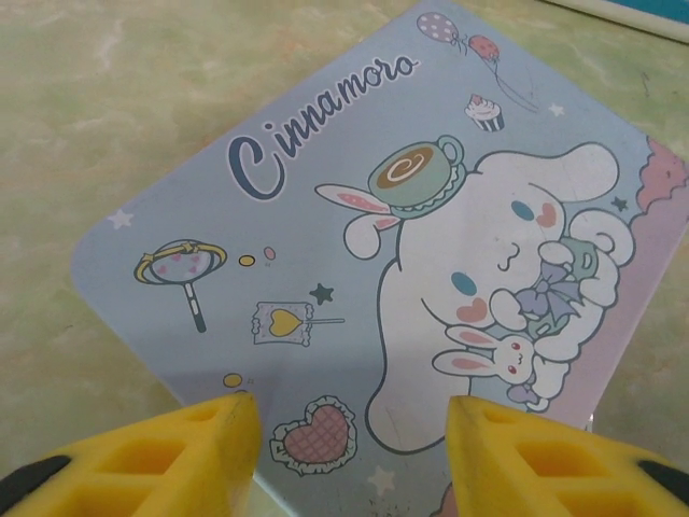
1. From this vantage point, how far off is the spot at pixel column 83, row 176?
I'd say 19.7 cm.
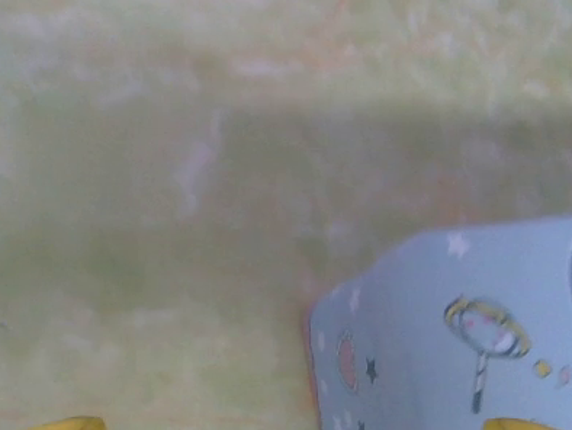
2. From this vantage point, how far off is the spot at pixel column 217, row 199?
I'd say 20.2 cm.
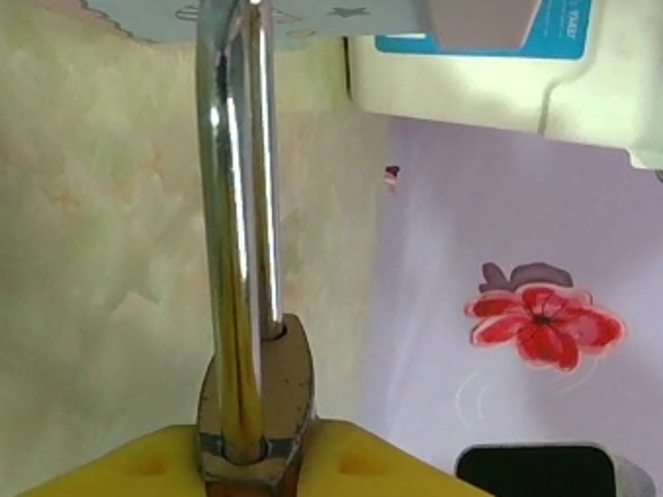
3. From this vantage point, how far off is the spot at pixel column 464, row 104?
I'd say 41.2 cm.
